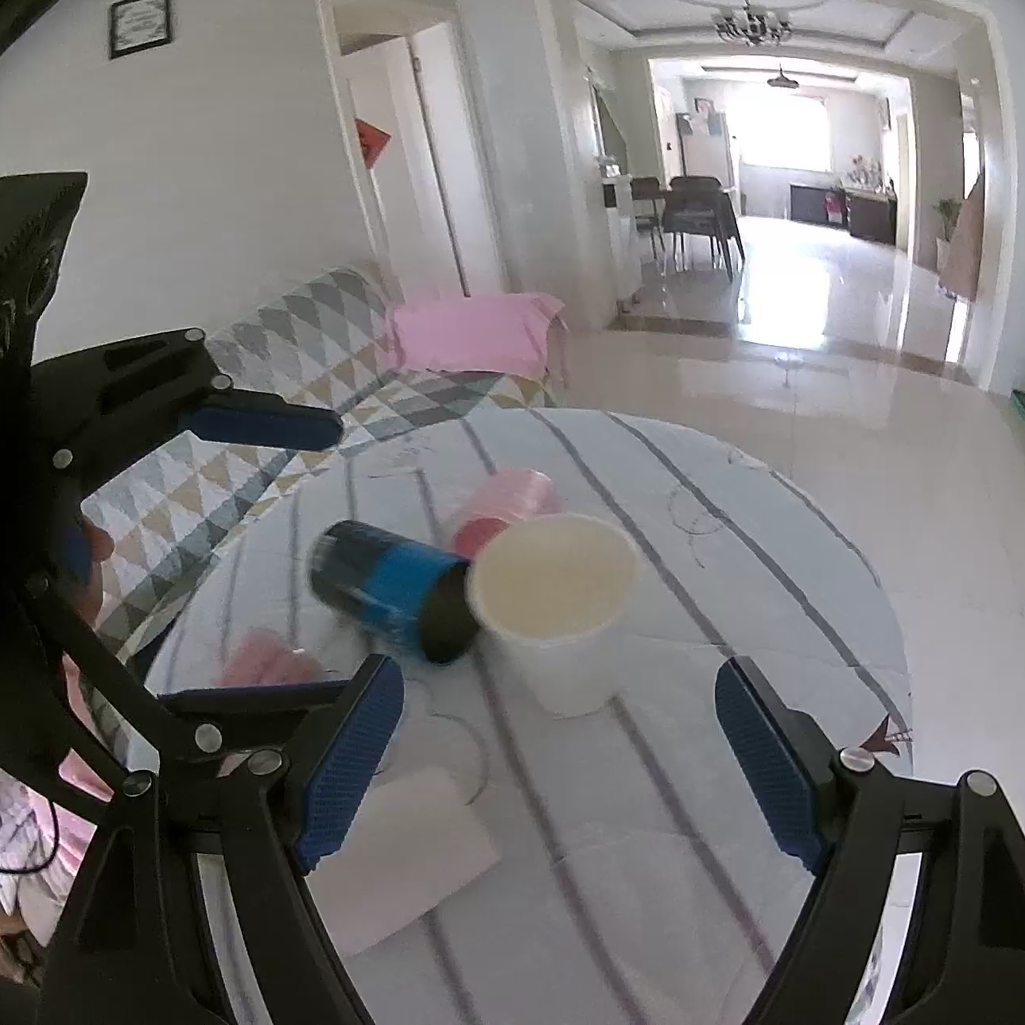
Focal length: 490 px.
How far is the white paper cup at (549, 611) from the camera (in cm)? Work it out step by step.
True size ≈ 5.9 cm
Endpoints: (468, 597), (615, 623)
Size in the image = √((615 - 468)² + (623 - 597)²) = 149 px
Depth = focal length × true size / size in the image = 490 × 5.9 / 149 = 19.4 cm
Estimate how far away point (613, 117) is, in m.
3.506
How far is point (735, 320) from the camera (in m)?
2.553
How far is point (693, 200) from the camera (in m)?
3.164
